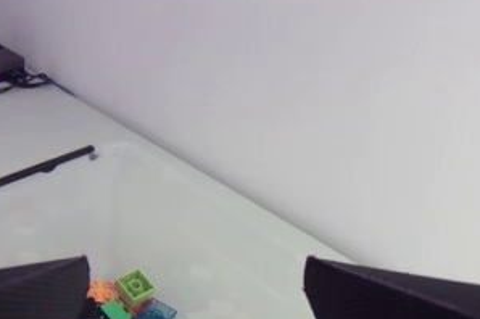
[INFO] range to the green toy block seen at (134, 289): 37.2 cm
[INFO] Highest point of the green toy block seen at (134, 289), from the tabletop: 5.1 cm
